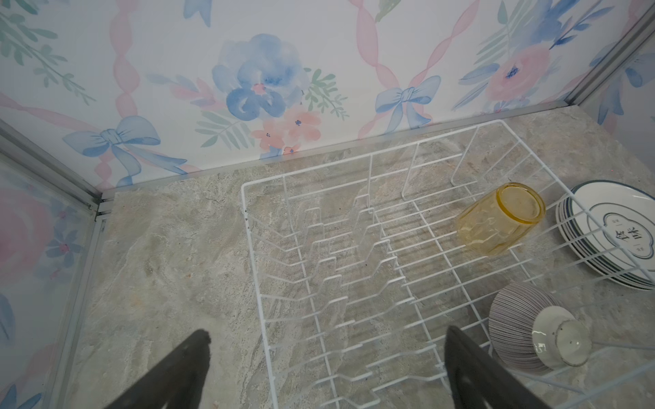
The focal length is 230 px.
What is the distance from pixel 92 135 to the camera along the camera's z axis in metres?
0.39

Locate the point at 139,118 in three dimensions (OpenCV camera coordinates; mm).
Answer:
(-310, -146, 389)

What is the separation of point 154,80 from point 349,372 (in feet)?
1.63

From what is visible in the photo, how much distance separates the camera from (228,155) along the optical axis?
49.6cm

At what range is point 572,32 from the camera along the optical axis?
46.9 centimetres

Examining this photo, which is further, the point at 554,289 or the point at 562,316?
the point at 554,289

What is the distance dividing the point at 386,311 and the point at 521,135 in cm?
51.3

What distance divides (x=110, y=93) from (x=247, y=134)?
208mm

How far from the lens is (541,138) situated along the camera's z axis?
1.746 ft

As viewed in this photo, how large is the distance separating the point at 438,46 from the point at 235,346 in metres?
0.59

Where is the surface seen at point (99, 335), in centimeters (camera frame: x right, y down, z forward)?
(-33.3, 17.4, 34.1)

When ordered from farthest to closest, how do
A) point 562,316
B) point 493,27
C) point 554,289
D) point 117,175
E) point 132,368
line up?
point 117,175, point 493,27, point 554,289, point 132,368, point 562,316

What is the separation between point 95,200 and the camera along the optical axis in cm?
47.3

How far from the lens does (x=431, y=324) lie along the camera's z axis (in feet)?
1.14

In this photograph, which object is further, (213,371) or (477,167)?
(477,167)

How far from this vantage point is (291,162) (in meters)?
0.50

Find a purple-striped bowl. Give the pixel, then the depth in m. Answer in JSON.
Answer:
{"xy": [524, 329], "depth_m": 0.284}

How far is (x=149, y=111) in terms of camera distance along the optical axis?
1.264 ft
